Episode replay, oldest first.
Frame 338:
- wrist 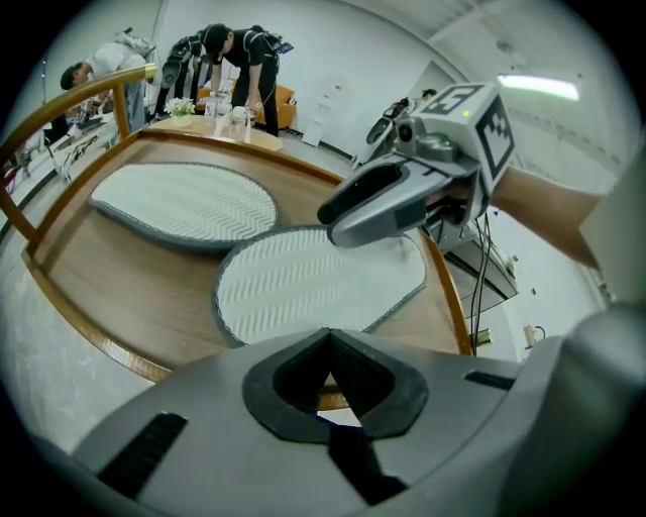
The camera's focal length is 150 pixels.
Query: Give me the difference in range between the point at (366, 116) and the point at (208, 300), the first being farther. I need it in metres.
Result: 1.92
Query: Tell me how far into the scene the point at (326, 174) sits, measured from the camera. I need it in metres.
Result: 0.24
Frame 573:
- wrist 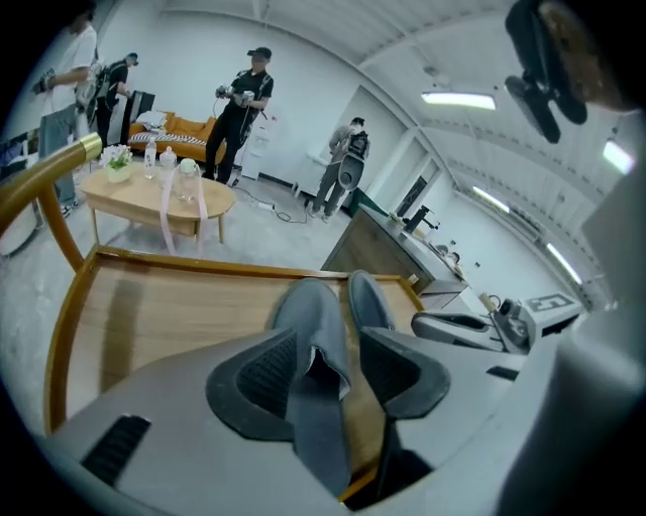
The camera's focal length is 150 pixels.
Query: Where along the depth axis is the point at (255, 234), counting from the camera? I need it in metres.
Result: 1.32
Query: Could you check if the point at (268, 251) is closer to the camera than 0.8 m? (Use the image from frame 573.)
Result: Nope
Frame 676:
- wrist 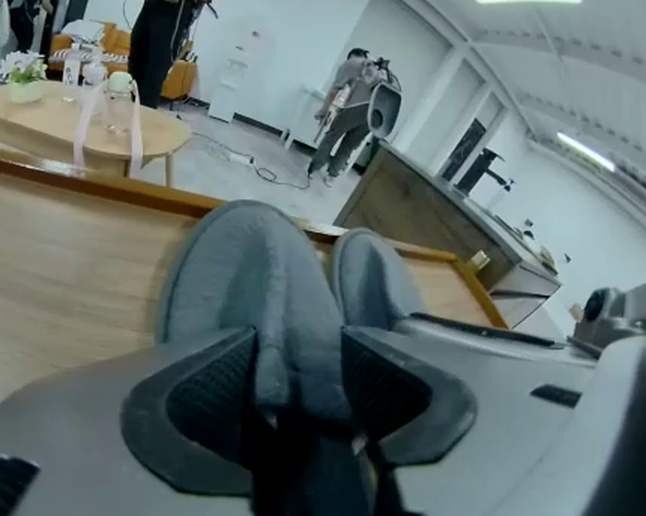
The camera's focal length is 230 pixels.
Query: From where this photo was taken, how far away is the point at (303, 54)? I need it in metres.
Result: 2.03
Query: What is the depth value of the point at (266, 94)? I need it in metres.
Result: 2.27
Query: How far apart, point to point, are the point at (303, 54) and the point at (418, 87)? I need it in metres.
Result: 1.79
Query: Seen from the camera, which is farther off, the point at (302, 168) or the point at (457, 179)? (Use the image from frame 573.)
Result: point at (457, 179)
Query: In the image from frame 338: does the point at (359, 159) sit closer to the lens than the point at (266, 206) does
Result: Nope
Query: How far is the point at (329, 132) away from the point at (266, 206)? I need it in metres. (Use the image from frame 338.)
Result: 3.07
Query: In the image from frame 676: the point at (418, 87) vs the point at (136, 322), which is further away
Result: point at (418, 87)
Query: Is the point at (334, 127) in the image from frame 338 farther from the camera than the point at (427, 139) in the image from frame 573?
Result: Nope
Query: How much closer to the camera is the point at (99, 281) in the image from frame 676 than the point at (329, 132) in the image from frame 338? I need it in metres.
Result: 2.23
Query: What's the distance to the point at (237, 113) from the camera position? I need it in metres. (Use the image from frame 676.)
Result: 2.35
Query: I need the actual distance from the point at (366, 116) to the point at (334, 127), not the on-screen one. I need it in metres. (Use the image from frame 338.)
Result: 0.60
